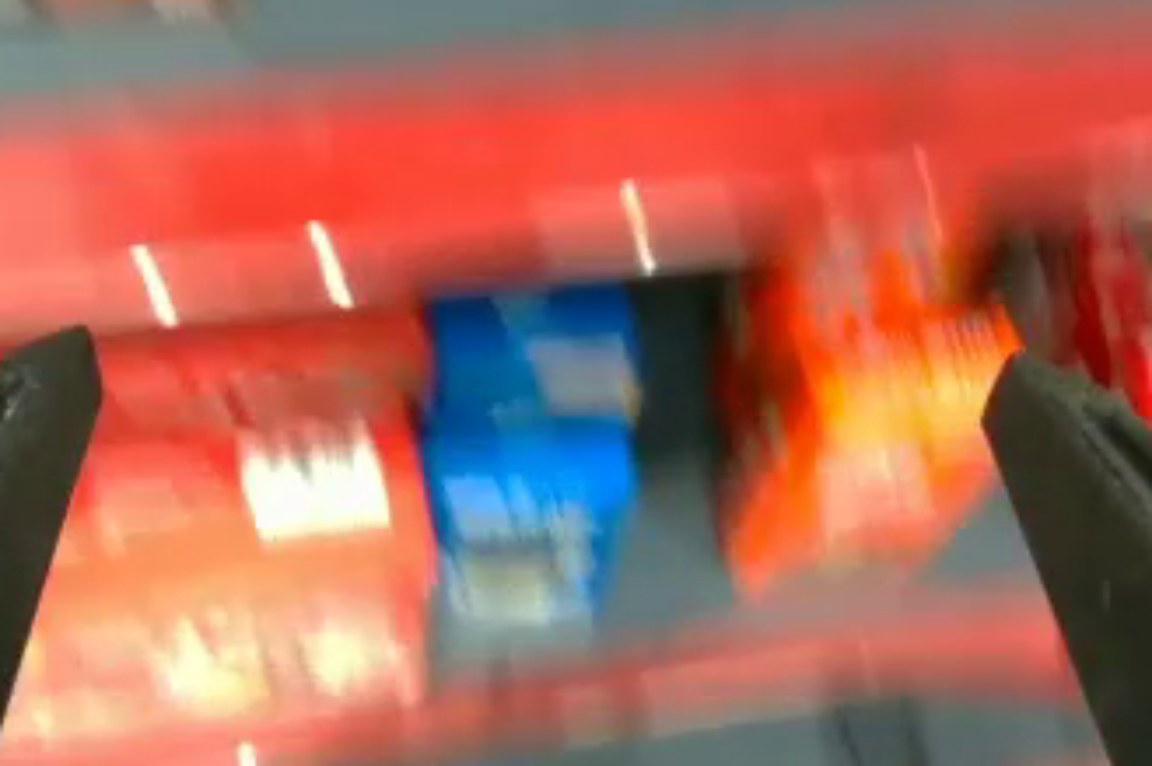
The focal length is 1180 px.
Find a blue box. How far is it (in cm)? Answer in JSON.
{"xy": [533, 348], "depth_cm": 55.7}
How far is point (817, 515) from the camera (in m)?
0.586
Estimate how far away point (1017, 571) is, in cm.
65.3
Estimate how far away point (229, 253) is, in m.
0.258
